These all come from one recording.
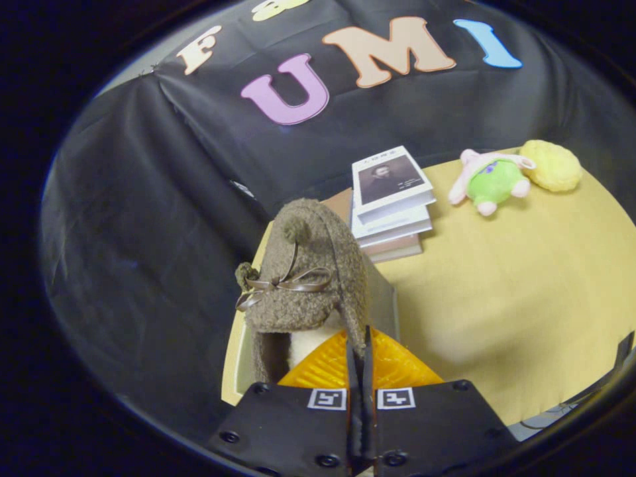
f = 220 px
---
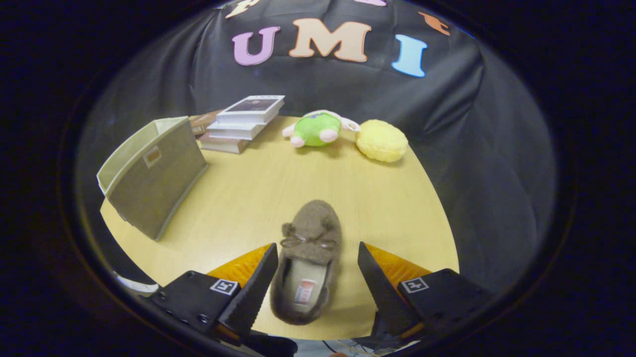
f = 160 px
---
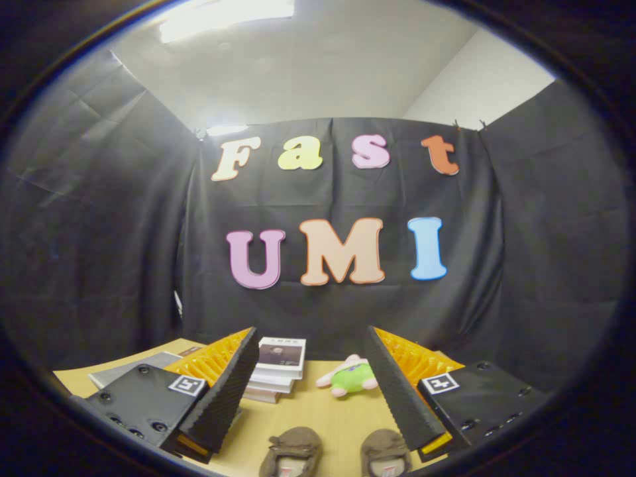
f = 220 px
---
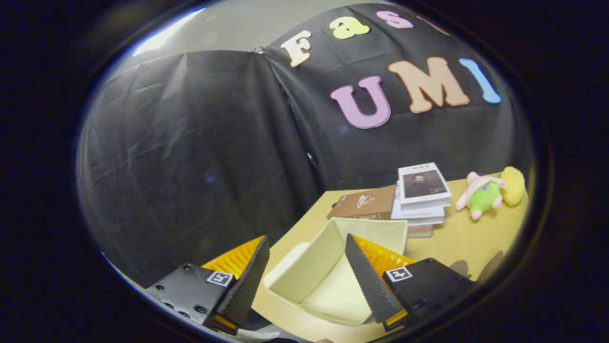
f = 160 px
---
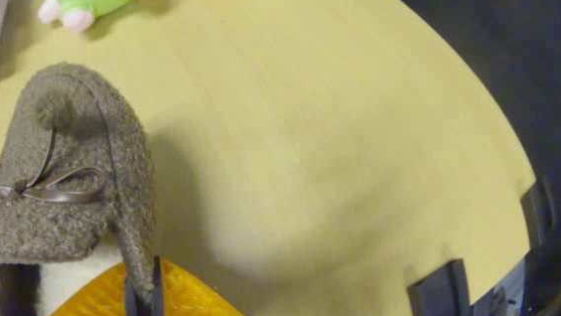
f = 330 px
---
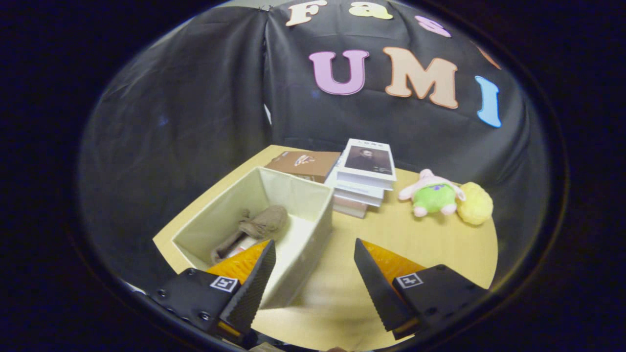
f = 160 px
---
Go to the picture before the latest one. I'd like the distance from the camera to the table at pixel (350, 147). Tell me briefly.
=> Close to 305 mm.
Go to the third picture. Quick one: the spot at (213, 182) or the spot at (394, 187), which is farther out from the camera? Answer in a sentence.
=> The spot at (213, 182) is the farther one.
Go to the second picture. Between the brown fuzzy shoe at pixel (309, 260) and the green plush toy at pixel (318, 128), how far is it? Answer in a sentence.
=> That's roughly 364 mm.
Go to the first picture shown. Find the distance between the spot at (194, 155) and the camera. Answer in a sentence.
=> The spot at (194, 155) sits about 799 mm away.
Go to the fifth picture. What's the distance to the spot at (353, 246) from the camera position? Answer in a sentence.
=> I'd estimate 266 mm.
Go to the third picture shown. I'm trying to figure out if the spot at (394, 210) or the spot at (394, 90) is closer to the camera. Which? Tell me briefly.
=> the spot at (394, 210)
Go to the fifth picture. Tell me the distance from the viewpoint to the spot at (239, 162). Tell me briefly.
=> About 291 mm from the camera.
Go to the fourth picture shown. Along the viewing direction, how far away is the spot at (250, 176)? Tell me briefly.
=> Somewhere near 732 mm.
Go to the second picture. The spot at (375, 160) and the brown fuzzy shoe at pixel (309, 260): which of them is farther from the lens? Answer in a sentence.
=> The spot at (375, 160) lies farther out.
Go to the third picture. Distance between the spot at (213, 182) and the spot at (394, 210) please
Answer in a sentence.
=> It's about 1025 mm.
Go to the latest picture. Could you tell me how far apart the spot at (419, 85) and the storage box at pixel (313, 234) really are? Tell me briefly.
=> 802 mm
